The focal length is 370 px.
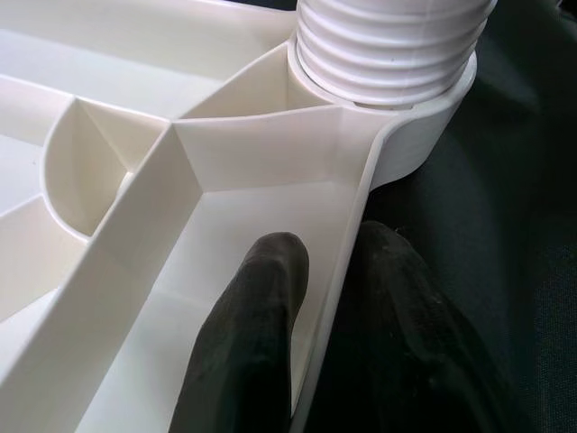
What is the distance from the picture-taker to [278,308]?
0.207 feet

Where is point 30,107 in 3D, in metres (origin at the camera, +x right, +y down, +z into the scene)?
(-0.100, -0.041, 0.137)

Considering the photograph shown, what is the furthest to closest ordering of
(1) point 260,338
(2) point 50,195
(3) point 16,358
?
1. (2) point 50,195
2. (3) point 16,358
3. (1) point 260,338

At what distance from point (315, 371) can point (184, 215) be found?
3.18 inches

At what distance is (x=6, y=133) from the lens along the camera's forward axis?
154mm

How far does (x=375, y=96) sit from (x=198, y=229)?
0.242 feet

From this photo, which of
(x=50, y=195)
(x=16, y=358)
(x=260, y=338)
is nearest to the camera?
(x=260, y=338)

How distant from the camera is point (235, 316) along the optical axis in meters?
0.06

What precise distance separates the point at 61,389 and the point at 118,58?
14.5 centimetres

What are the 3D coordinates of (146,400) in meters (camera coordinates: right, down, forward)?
(-0.041, 0.051, 0.101)

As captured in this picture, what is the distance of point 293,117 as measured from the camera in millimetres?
104

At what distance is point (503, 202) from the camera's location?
0.12 meters

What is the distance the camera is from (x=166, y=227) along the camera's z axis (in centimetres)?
12.1

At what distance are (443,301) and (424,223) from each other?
5.9 cm

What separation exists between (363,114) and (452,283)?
0.185ft

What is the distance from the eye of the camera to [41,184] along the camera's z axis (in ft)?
0.34

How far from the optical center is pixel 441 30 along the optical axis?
0.08 m

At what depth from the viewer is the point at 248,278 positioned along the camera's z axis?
0.07 metres

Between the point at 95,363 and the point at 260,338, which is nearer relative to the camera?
the point at 260,338

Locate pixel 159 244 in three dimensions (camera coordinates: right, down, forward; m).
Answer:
(-0.044, 0.009, 0.118)

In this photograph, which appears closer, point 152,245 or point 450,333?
point 450,333

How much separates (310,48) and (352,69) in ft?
0.04

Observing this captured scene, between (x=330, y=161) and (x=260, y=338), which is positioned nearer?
(x=260, y=338)
